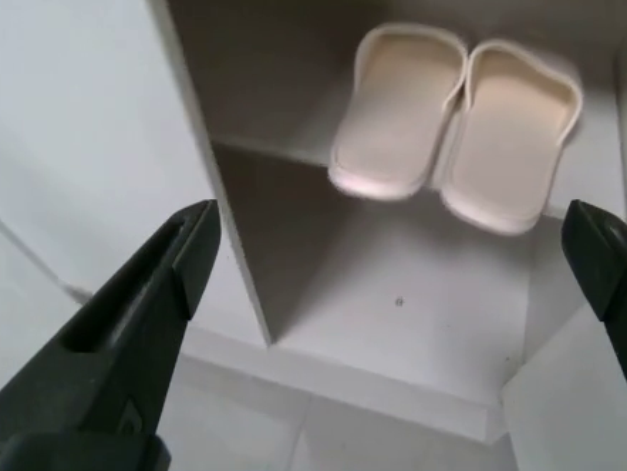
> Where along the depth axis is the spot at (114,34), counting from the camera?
approximately 24.5 cm
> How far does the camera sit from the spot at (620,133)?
approximately 34.4 cm
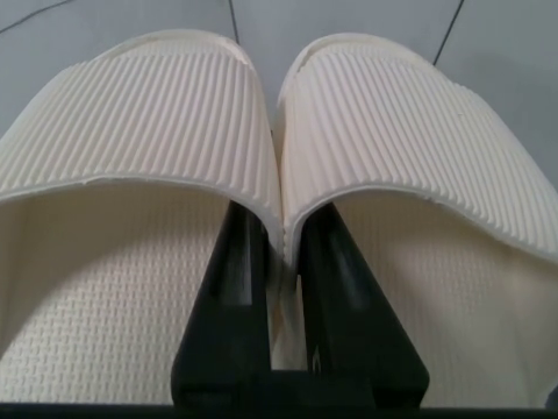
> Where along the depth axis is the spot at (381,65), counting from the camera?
approximately 14.6 cm
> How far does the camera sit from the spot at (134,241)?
approximately 13.0 cm
